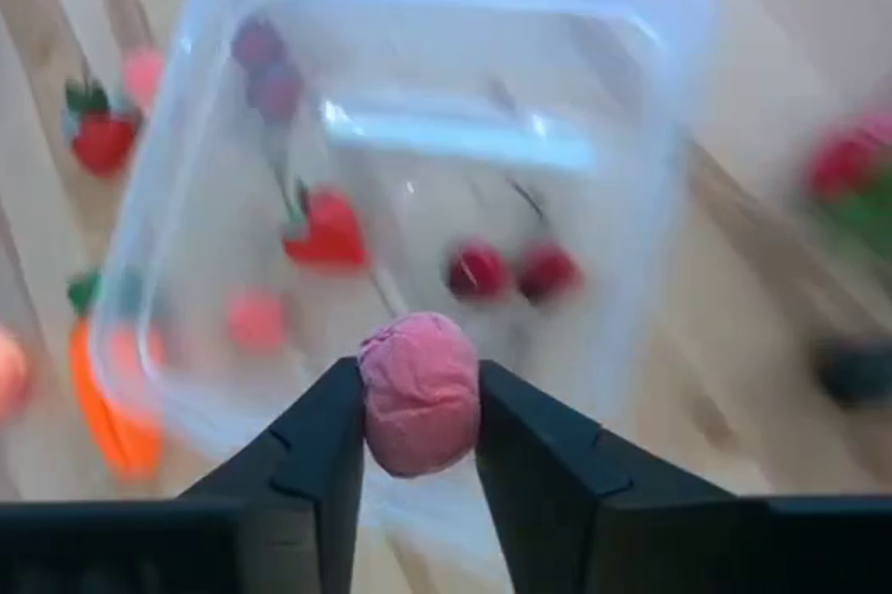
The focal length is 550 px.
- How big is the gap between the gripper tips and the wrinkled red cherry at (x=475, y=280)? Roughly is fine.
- 11 cm
